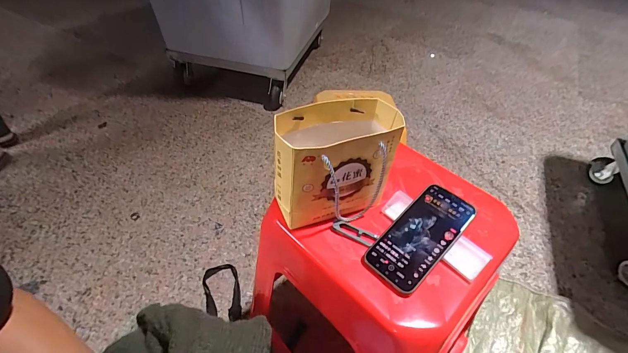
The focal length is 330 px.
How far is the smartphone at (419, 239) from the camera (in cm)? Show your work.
Edges: (455, 194), (383, 279)
Actual size across the view ≈ 14.9 cm
Apparent size = √((455 - 383)² + (279 - 194)²) = 111 px
Depth = focal length · actual size / apparent size = 330 · 14.9 / 111 = 44.3 cm
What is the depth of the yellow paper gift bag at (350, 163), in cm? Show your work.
Edges: (332, 90), (332, 219)
Actual size across the view ≈ 18.1 cm
Apparent size = 219 - 90 = 129 px
Depth = focal length · actual size / apparent size = 330 · 18.1 / 129 = 46.3 cm
